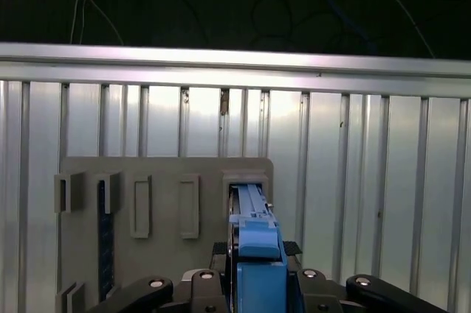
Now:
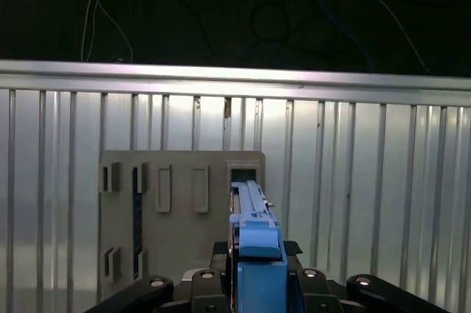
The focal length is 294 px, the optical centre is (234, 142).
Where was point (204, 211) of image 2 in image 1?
[193, 237]
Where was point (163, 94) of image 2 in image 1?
[141, 85]
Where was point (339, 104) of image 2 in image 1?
[369, 97]
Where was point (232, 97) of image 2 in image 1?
[231, 88]
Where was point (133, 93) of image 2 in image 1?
[102, 84]
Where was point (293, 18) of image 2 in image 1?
[297, 11]
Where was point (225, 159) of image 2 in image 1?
[221, 169]
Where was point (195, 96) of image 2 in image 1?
[182, 86]
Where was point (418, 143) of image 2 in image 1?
[470, 148]
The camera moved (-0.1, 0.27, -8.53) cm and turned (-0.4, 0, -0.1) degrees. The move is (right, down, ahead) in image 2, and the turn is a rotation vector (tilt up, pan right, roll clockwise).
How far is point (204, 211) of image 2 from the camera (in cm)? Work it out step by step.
Same point in image 1: (193, 237)
Lens distortion: small
With the camera's turn undone = (193, 237) rotated by (0.4, 0, 0.1) degrees = (193, 235)
Parallax in y = 235 − 211 = 24 px
Pixels from centre = 235 − 142 = 93 px
Depth = (focal length × move down − pixels from centre × move ahead) ÷ parallax = (294 × 0.27 − 93 × (-8.53)) ÷ 24 = (79.38 − (-793.29)) ÷ 24 = 872.67 ÷ 24 = 36.4 cm
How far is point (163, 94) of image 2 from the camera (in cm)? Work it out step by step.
Same point in image 1: (141, 85)
Lens distortion: small
With the camera's turn undone = (141, 85) rotated by (0.4, 0, 0.1) degrees = (141, 83)
Parallax in x = 141 − 163 = -22 px
Pixels from centre = 141 − 234 = -93 px
Depth = (focal length × move right − pixels from centre × move ahead) ÷ parallax = (294 × (-0.1) − (-93) × (-8.53)) ÷ (-22) = (-29.4 − 793.29) ÷ (-22) = -822.69 ÷ (-22) = 37.4 cm
